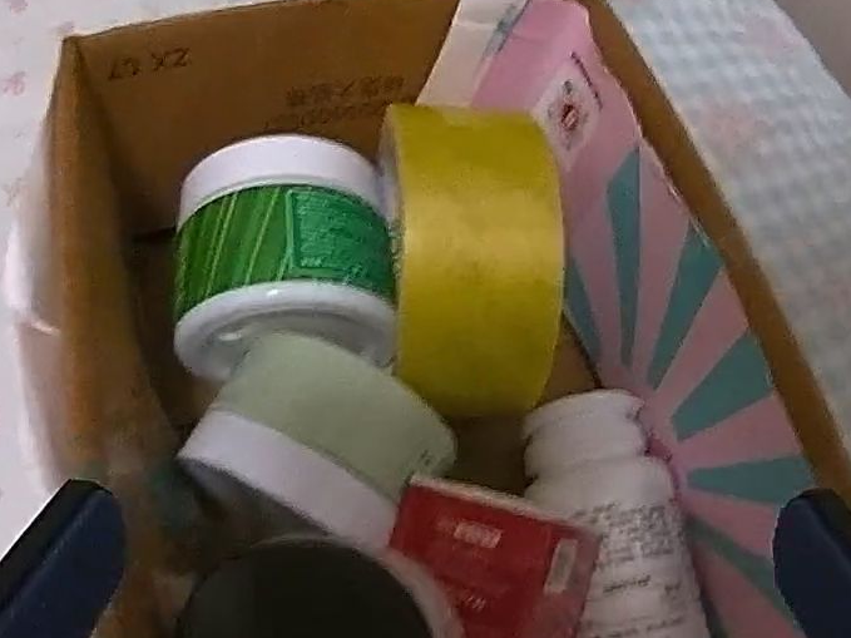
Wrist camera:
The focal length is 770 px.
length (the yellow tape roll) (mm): 86
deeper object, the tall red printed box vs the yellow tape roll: yellow tape roll
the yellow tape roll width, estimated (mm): 43
